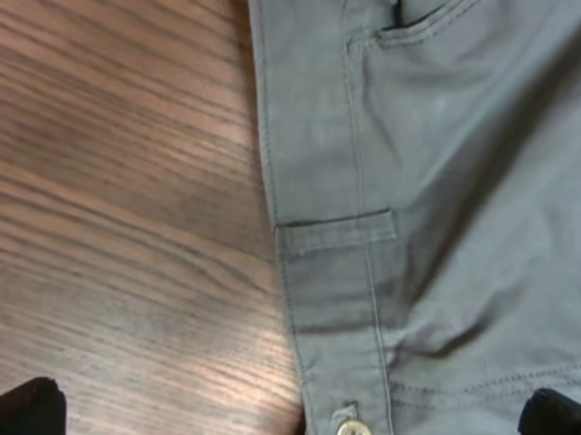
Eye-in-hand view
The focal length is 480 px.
<question>Distance, the surface at (434, 52) to the surface at (404, 309)?
Options: 15 centimeters | 11 centimeters</question>
<answer>11 centimeters</answer>
<question>Is the surface at (508, 178) less than 10 centimeters from the camera?
Options: Yes | No</question>
<answer>No</answer>
<question>The surface at (404, 309) closer than 11 centimeters to the lens?
Options: Yes | No</question>
<answer>No</answer>
<question>the depth at the surface at (434, 52)?
Options: 78 centimeters | 19 centimeters | 38 centimeters</question>
<answer>19 centimeters</answer>
<question>I need the actual distance from the surface at (508, 178) to the surface at (198, 211), not the on-screen one.
Options: 24 centimeters | 13 centimeters | 4 centimeters | 7 centimeters</question>
<answer>13 centimeters</answer>
<question>Tell me if the surface at (198, 211) is beyond 8.2 centimeters from the camera.
Options: Yes | No</question>
<answer>Yes</answer>
